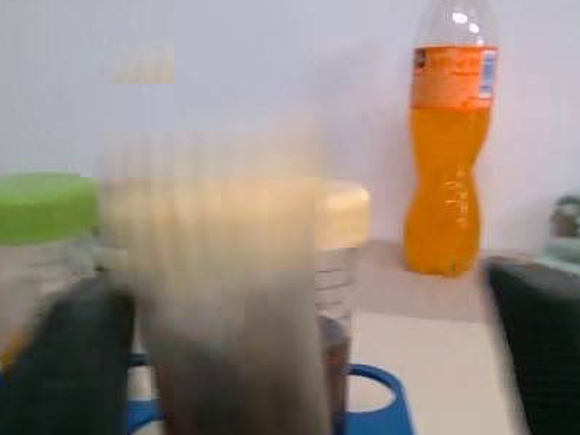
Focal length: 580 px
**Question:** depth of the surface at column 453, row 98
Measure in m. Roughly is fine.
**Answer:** about 0.44 m

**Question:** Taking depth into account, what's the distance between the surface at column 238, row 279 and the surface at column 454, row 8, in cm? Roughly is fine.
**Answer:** about 42 cm

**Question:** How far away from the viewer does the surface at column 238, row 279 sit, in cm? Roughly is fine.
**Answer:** about 8 cm

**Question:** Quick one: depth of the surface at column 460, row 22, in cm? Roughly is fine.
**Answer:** about 44 cm

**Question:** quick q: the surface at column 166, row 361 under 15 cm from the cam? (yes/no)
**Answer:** yes

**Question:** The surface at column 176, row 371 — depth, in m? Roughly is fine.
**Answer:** about 0.08 m

